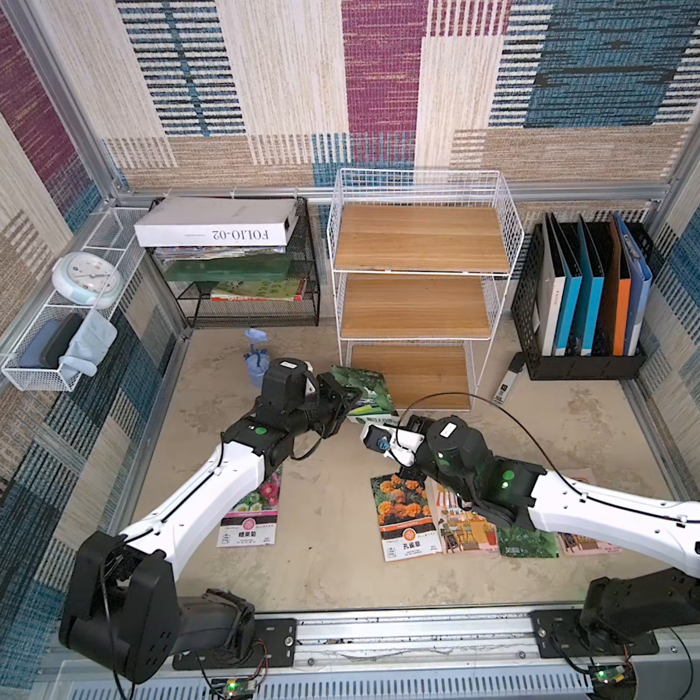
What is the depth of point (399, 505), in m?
0.90
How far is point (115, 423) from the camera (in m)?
0.96
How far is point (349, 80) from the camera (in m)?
0.79
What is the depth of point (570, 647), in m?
0.74
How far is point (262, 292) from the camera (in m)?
1.01
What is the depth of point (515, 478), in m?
0.58
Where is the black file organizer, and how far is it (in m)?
(581, 288), 0.893 m
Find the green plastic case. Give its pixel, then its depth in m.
(277, 269), 1.015 m
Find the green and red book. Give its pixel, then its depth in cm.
(293, 291), 102.9 cm
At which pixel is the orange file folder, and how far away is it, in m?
(621, 324), 0.975 m
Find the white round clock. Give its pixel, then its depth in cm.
(89, 280), 76.3 cm
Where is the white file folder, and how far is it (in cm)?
(553, 280), 88.3 cm
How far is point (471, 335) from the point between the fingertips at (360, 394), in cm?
24.1
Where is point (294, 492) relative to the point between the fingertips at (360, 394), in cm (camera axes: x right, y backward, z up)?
-14.3, -10.3, -21.3
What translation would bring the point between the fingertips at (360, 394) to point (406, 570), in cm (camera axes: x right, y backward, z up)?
8.6, -0.2, -32.8
